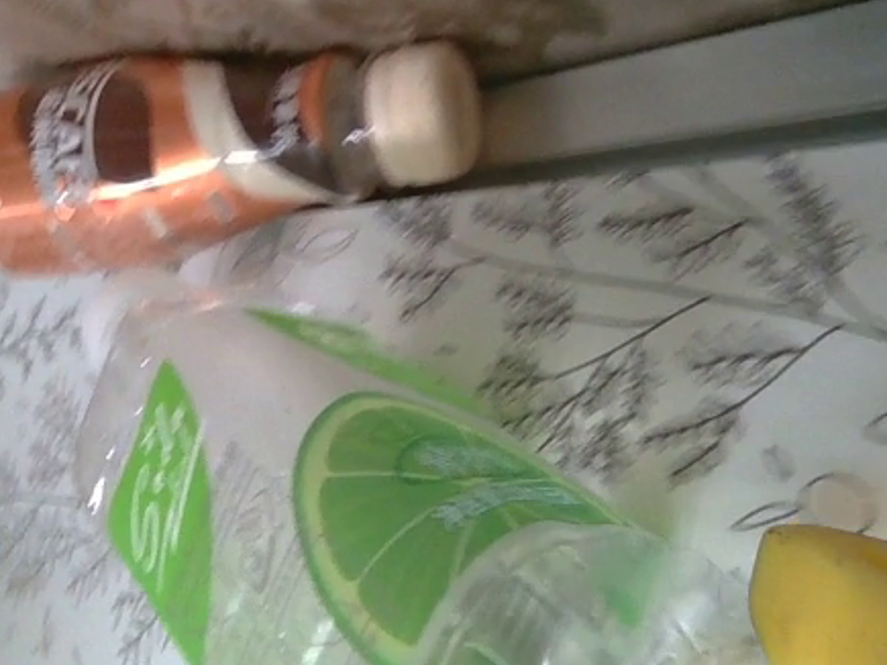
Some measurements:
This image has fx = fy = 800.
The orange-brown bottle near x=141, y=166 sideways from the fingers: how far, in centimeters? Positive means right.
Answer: -5.2
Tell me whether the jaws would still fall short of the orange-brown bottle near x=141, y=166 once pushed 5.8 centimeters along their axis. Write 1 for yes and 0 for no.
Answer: 1
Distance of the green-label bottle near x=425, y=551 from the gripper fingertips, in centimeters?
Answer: 0.9
